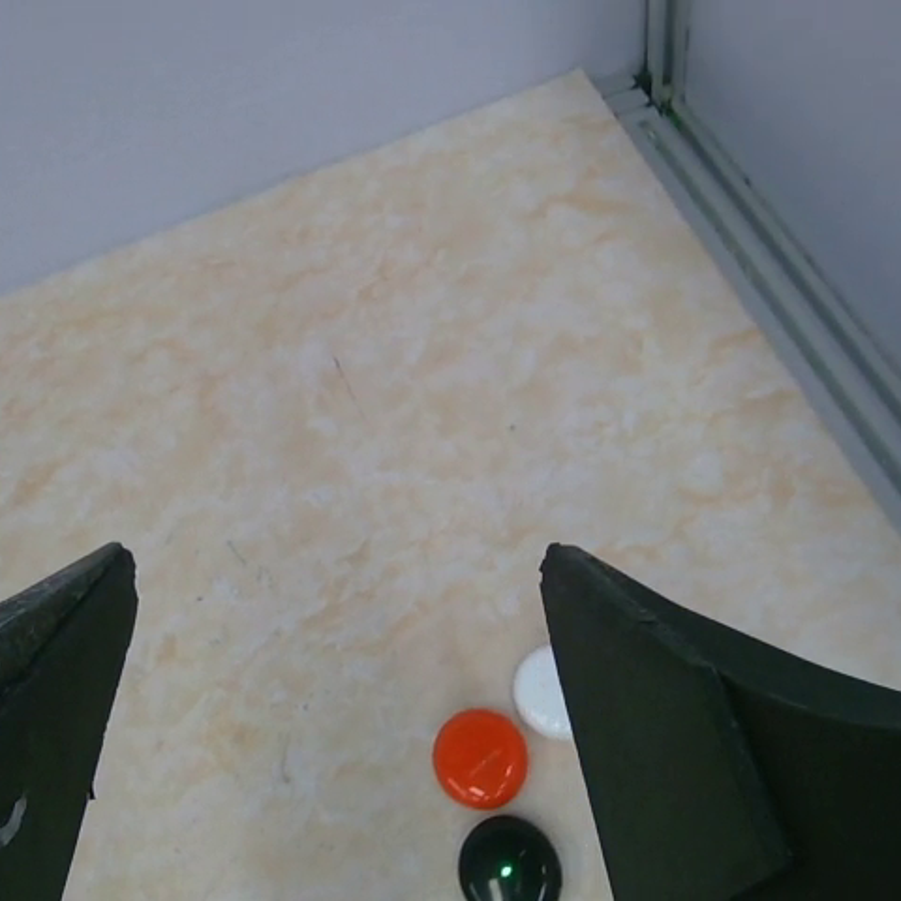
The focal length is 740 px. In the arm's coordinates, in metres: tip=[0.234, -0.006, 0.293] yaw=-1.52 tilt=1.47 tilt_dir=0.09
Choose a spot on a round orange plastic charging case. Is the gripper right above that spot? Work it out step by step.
Round orange plastic charging case: pixel (481, 751)
Going straight down, the gripper lands at: (511, 784)
Error right in the picture: about -0.013 m
Error up in the picture: about 0.016 m
Picture right, in the arm's axes = (cos(yaw), sin(yaw)) = (cos(-1.52), sin(-1.52)) = (0.051, -0.999)
Picture up, in the arm's axes = (-sin(yaw), cos(yaw)) = (0.999, 0.051)
Move = error right * picture right + error up * picture up = -0.013 * (0.051, -0.999) + 0.016 * (0.999, 0.051) = (0.015, 0.014) m
New position = tip + move = (0.234, -0.006) + (0.015, 0.014) = (0.249, 0.008) m
Length of the move = sqrt(0.015^2 + 0.014^2) = 0.021 m
Lined up (within 0.02 m)? 0.021 >= 0.02, so no
